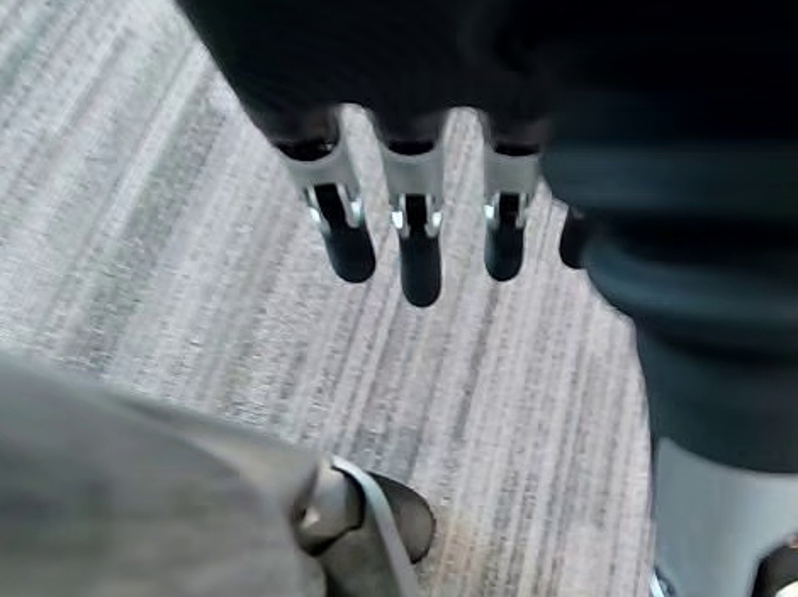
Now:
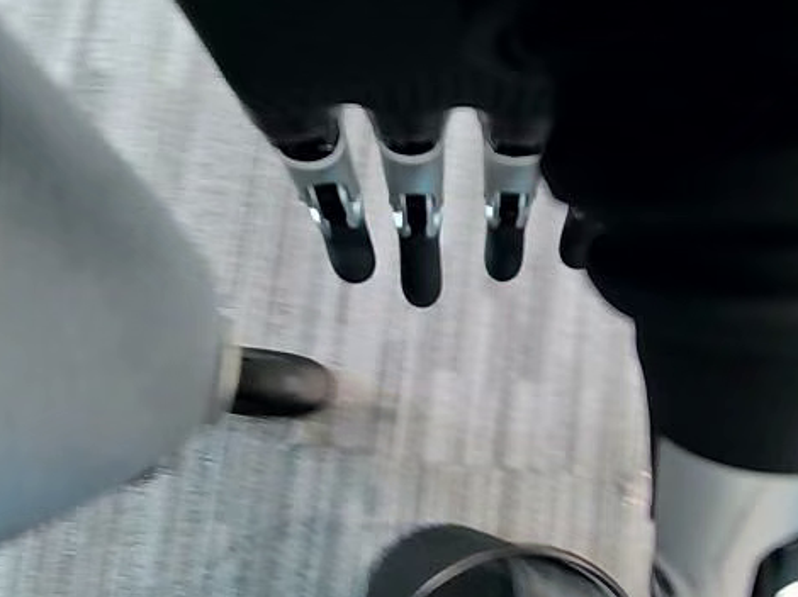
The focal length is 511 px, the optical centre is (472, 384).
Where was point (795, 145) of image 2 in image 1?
on the gripper
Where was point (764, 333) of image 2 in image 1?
on the gripper
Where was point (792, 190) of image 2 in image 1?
on the gripper
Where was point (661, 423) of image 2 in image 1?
on the gripper
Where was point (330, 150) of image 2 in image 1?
on the gripper
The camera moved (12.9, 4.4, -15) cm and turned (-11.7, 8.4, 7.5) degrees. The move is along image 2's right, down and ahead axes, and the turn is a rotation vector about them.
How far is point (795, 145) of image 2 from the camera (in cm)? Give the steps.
In image 1: it moves with the camera, so can't triangulate
Depth ~ 4.0 cm
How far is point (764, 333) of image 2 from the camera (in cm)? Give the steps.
In image 1: it moves with the camera, so can't triangulate
Depth ~ 4.2 cm
